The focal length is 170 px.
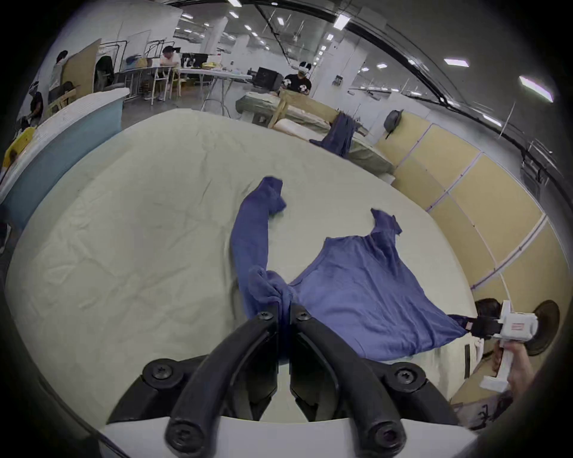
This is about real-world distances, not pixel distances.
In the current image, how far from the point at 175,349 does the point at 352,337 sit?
258mm

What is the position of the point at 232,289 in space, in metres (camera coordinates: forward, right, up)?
(0.237, -0.081, -0.090)

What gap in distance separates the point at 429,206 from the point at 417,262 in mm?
1527

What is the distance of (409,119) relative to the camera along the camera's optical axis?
1.938 metres

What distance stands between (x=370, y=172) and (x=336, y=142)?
125.1 centimetres

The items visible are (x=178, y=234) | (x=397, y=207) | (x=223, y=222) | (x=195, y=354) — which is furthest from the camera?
(x=397, y=207)

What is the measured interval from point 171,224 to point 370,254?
1.471 ft

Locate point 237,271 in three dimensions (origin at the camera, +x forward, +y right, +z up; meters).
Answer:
(0.248, -0.075, -0.063)

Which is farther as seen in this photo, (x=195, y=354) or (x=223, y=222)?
(x=223, y=222)

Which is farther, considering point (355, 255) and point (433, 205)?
point (433, 205)

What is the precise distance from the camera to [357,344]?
0.711 ft

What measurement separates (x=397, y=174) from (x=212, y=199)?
259.1cm

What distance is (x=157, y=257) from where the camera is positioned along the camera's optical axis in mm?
215

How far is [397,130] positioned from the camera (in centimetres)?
221.5

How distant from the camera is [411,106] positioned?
78.91 inches

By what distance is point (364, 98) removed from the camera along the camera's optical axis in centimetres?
462.3

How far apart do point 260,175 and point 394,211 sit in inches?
24.63

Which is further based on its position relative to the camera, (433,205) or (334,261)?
(433,205)

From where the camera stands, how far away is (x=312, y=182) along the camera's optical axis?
1.750 ft

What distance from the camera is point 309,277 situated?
28.3cm

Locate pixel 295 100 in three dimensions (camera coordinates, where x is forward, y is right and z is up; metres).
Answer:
(0.805, 0.051, 0.762)

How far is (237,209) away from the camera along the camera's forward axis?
1.120 feet

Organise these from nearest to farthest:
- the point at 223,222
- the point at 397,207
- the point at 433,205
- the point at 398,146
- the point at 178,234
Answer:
the point at 178,234, the point at 223,222, the point at 397,207, the point at 433,205, the point at 398,146
